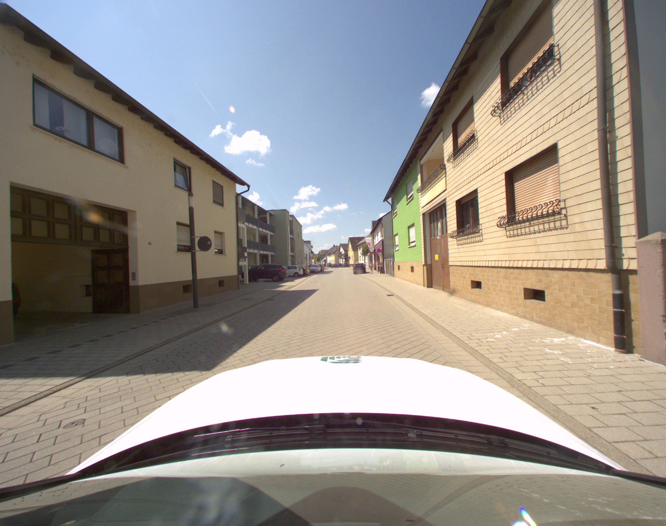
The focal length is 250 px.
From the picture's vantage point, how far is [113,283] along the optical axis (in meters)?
9.01

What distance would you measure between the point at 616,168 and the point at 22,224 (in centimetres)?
1195

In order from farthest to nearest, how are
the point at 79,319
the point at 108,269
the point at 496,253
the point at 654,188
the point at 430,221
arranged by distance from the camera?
the point at 430,221 > the point at 108,269 > the point at 79,319 > the point at 496,253 > the point at 654,188

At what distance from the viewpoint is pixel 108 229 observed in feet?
27.2

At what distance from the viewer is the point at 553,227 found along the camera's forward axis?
483cm

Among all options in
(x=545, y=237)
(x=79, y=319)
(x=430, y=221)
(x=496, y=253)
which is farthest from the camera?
(x=430, y=221)

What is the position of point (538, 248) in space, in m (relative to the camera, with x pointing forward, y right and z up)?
(5.21, 4.21, 0.27)

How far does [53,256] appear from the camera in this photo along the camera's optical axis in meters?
9.54

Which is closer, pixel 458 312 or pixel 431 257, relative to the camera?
pixel 458 312

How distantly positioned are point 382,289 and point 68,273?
538 inches

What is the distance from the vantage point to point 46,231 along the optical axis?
6554mm

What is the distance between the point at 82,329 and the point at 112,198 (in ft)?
13.4

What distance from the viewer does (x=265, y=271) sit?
2317cm

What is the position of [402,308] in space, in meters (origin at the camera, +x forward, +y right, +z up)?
(8.36, 2.18, -1.56)

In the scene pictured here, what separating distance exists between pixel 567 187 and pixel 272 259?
38.1m

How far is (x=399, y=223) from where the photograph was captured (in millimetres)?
19548

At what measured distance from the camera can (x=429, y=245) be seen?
13.3 metres

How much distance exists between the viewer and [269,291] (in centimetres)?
1549

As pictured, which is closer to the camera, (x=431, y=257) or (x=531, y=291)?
(x=531, y=291)

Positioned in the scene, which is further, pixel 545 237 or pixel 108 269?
pixel 108 269

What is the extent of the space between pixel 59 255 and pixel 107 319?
12.7 feet

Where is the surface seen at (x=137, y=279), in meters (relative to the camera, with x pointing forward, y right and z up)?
(8.96, -7.21, -0.62)

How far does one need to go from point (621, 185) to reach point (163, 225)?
13.1 meters
